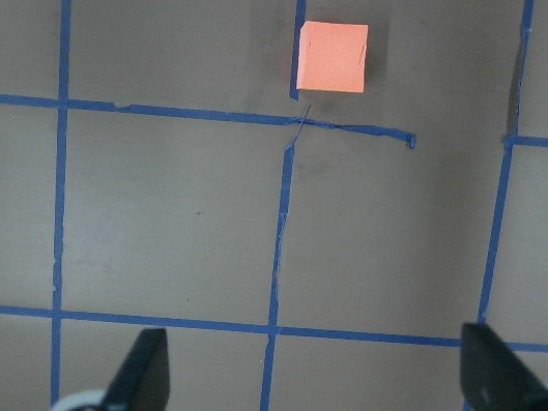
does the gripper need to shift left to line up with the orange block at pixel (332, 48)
no
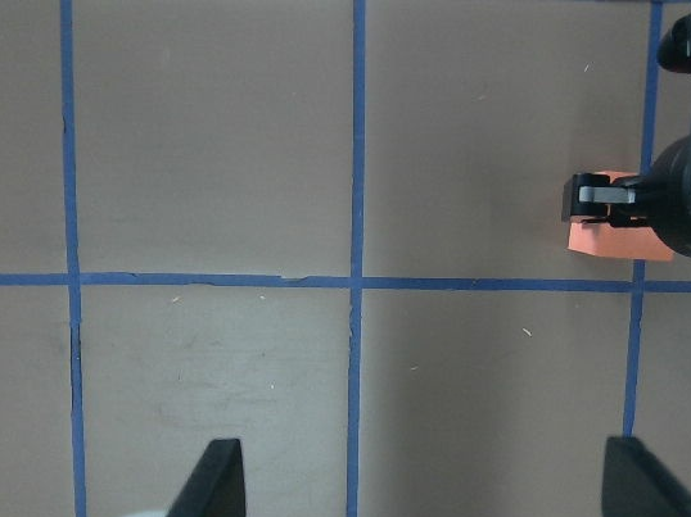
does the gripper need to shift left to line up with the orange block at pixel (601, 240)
no
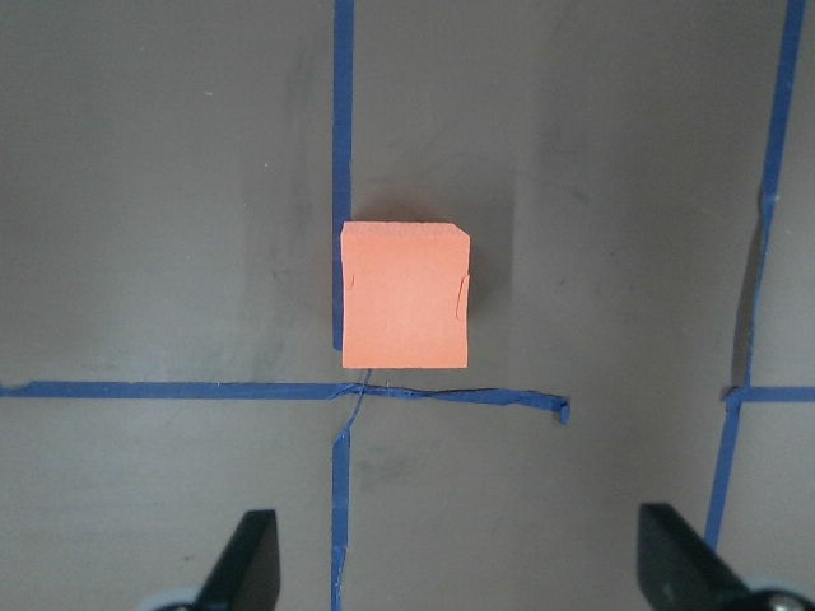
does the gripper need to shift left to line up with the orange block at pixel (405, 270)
yes
